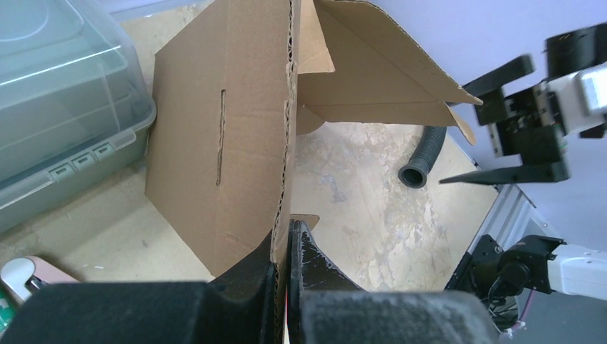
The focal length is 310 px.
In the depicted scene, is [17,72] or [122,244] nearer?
[17,72]

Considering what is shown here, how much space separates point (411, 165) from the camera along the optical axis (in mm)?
574

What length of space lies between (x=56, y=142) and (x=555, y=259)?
624 millimetres

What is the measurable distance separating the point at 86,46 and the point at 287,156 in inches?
9.09

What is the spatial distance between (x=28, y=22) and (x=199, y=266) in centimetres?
30.2

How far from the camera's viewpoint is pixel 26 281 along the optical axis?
0.31 metres

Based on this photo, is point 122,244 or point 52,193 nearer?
point 52,193

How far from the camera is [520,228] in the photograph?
68.2cm

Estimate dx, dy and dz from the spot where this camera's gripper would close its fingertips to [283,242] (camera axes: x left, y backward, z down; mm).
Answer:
(1, 38, 0)

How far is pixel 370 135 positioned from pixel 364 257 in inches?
9.67

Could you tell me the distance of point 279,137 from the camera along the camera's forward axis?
128 millimetres

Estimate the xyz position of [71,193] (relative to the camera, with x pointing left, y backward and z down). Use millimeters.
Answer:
(283, -367, 24)

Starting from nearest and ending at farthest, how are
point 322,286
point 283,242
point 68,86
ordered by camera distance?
point 322,286 < point 283,242 < point 68,86

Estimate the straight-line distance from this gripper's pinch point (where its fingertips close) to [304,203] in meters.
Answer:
0.36

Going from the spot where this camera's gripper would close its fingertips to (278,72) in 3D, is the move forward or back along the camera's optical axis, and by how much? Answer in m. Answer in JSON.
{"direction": "back", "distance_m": 0.018}

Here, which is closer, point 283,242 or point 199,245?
point 283,242

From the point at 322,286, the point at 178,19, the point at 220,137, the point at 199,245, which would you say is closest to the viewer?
the point at 322,286

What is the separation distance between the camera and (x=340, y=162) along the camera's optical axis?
56.8 cm

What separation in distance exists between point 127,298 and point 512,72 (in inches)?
16.06

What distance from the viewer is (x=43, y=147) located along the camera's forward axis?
10.82 inches

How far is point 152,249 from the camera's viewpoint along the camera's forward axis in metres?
0.39

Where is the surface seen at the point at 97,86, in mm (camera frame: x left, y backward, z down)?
(182, -265, -75)

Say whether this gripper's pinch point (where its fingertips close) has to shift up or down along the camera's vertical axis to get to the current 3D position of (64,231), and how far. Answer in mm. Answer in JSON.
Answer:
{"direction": "down", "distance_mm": 45}

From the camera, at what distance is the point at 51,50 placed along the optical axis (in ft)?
0.76

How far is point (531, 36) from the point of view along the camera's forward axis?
22.53 inches

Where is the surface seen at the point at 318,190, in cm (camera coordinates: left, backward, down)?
(-1.9, -52.6, 3.0)

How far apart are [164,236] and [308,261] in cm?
36.6
